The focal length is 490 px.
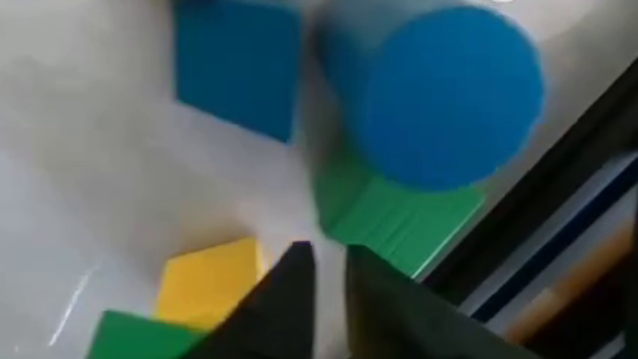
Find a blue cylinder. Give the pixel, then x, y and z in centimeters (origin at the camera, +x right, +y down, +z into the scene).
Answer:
(431, 79), at (1.9, -1.7, 8.5)

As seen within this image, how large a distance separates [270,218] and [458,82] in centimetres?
9.4

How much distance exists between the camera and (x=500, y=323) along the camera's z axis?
0.172m

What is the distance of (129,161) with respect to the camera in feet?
0.498

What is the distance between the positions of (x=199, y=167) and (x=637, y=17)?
131 millimetres

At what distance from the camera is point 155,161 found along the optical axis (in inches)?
5.99

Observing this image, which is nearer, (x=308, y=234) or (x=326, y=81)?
(x=326, y=81)

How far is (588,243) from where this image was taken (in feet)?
0.519

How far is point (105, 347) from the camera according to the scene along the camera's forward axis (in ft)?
0.356

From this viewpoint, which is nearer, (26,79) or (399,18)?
(399,18)

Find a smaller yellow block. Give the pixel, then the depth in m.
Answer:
[208,279], 0.140 m

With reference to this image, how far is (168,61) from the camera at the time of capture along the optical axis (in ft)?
0.447

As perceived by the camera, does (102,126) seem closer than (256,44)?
No

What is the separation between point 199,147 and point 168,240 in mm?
39

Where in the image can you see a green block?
(396,217)

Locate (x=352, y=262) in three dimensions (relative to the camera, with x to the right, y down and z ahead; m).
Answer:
(0.007, 0.017, 0.100)

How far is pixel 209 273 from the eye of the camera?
14.2 centimetres

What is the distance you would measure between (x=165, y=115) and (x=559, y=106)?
0.117m

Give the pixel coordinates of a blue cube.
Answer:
(238, 62)

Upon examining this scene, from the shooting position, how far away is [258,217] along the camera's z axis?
0.541 ft

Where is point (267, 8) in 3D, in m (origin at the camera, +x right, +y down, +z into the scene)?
(-0.011, -0.037, 0.106)
